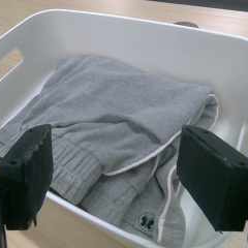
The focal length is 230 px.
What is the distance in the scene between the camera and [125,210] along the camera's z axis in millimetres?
193

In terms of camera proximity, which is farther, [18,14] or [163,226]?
[18,14]

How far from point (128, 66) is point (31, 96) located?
0.14 meters

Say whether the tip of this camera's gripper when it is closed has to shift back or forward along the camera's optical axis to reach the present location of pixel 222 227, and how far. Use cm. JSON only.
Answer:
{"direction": "back", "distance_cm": 3.6}

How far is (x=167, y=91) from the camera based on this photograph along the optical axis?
0.25 metres

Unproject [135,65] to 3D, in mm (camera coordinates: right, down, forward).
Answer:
(14, -74, 289)

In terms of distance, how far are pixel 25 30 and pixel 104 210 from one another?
0.24m

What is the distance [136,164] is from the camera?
19.4 centimetres

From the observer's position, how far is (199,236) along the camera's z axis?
19.8cm

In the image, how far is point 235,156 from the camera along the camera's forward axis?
7.7cm

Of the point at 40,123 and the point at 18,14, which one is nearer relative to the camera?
the point at 40,123

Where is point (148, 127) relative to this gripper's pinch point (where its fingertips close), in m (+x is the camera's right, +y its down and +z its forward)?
(0.027, -0.003, 0.093)

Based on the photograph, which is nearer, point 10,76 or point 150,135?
point 150,135

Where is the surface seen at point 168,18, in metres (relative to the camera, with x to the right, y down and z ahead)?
(0.083, -0.198, 0.432)

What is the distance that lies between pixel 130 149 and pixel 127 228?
7.0cm

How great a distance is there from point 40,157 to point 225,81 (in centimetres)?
22.5

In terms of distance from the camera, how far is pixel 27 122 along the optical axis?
24.9cm

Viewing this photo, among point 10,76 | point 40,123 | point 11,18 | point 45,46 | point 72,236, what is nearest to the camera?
point 72,236

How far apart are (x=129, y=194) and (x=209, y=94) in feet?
0.44

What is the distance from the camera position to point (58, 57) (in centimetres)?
33.0

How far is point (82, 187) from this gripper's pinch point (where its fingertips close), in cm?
8.6

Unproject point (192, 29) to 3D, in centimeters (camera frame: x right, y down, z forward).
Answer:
(6.7, -9.4, 23.3)

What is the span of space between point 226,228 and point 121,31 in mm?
243

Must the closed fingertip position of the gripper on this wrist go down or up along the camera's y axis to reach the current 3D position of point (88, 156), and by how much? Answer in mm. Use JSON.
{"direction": "down", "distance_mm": 21}

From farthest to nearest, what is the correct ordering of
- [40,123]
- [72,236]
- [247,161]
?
[40,123] > [72,236] > [247,161]

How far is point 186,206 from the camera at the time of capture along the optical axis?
0.723 ft

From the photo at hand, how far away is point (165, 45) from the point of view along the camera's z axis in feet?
0.84
